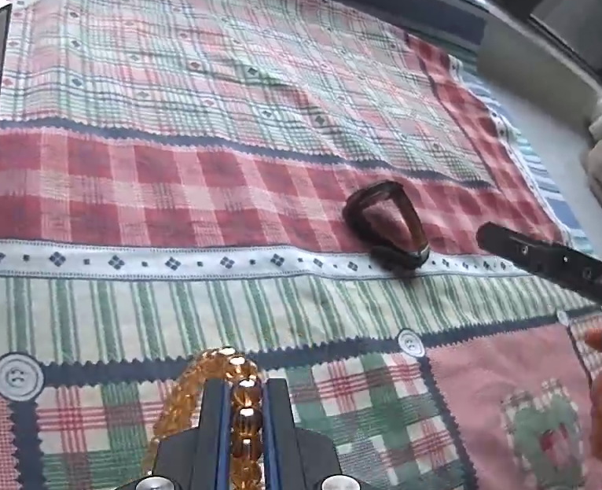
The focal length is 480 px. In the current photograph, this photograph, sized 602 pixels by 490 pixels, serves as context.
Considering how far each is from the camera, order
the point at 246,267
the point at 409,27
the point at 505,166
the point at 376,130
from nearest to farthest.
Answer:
1. the point at 246,267
2. the point at 376,130
3. the point at 505,166
4. the point at 409,27

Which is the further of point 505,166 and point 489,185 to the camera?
point 505,166

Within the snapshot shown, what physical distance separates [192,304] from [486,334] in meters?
0.240

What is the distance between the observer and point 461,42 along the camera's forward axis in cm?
78.1

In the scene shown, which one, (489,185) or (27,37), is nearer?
(27,37)

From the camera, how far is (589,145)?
42.06 inches

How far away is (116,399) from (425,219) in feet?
0.992

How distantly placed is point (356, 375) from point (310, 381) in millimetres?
31

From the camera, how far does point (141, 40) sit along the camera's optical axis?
0.380 m

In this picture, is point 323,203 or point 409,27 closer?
point 323,203

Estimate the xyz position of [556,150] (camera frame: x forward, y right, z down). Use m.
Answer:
(0.837, 0.497, -0.185)

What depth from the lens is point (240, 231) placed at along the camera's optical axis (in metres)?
0.302

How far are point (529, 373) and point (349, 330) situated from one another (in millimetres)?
191

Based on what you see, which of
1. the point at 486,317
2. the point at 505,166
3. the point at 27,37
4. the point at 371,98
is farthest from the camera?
the point at 505,166

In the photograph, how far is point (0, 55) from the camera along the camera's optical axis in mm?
199

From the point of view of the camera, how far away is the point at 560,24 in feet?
3.399

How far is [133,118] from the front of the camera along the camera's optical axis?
1.046 feet

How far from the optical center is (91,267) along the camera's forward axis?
0.782 ft

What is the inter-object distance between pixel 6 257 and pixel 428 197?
35.8 cm

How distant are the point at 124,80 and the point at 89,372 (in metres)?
0.234

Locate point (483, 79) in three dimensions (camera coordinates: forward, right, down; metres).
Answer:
(0.843, 0.353, -0.314)

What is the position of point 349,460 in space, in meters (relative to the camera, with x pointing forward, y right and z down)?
(0.246, 0.029, 0.116)

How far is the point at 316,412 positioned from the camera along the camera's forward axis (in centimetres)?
25.4
